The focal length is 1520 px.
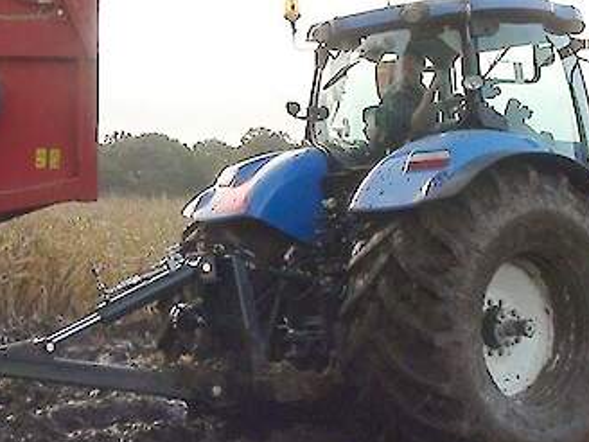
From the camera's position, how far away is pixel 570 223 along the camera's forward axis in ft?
20.1

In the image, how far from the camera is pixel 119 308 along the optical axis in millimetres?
5895

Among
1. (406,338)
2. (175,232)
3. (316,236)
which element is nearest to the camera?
(406,338)

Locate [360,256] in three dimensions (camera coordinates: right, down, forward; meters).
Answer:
(0.24, 0.13, 5.80)

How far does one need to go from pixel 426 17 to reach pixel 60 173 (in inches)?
87.3

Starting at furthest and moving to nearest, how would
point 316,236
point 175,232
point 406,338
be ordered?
point 175,232
point 316,236
point 406,338

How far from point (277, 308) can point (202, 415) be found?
0.64m

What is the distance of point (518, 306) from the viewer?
20.4 ft

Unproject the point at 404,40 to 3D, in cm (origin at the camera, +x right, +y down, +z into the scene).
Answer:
(50, -82, 701)

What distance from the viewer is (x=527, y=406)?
6.09m

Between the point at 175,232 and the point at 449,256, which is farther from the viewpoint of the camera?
the point at 175,232

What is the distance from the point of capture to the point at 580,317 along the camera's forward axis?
631 cm

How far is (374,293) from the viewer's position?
568cm

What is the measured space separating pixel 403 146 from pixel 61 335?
1.66 m

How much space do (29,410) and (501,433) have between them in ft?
7.65

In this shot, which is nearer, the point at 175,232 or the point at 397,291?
the point at 397,291

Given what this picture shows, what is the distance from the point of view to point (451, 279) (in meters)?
5.66

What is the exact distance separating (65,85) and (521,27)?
8.39 ft

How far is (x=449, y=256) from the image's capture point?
570cm

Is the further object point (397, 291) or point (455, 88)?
point (455, 88)

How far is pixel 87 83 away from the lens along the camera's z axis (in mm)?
5136

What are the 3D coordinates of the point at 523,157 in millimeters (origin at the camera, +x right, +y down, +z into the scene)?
(896, -252, 6155)

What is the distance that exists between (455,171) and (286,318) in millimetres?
1093
